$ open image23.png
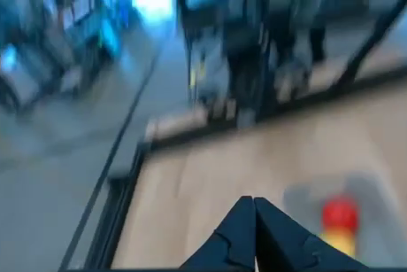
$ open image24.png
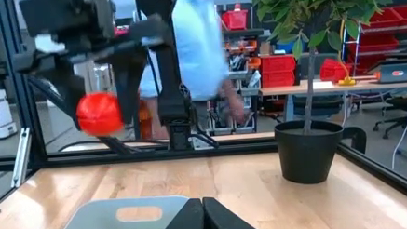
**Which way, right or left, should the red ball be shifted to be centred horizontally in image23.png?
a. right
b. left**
b.

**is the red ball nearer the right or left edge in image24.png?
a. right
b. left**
b.

